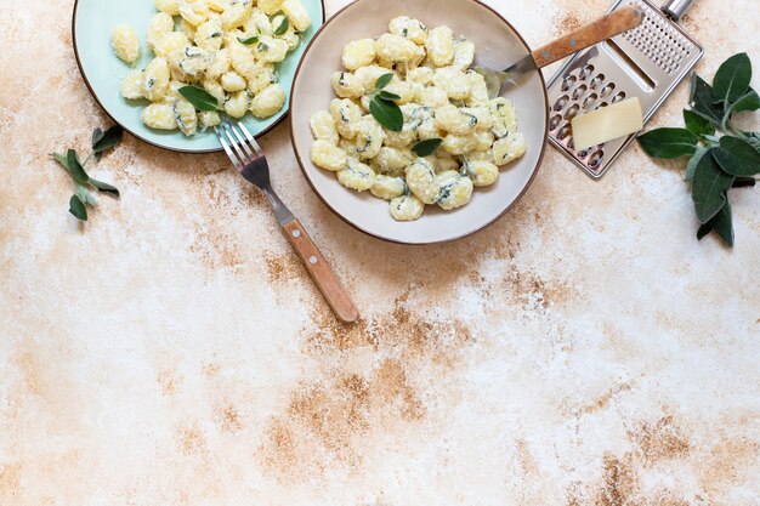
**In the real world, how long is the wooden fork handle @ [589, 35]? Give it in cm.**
Somewhere around 9.3 cm.

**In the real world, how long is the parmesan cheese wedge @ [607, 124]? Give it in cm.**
Somewhere around 6.3 cm.

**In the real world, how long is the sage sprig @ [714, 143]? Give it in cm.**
Somewhere around 15.8 cm.

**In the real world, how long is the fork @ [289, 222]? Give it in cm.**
Somewhere around 20.7 cm.

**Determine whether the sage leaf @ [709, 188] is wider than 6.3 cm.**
no

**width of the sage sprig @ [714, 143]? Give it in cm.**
Roughly 10.4 cm.

